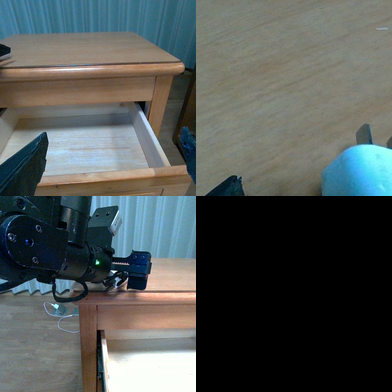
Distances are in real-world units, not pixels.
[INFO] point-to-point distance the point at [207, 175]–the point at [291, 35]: 0.093 m.
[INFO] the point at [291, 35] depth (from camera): 0.200 m.
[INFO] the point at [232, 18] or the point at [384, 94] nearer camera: The point at [384, 94].
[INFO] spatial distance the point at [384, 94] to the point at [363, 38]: 0.046 m.
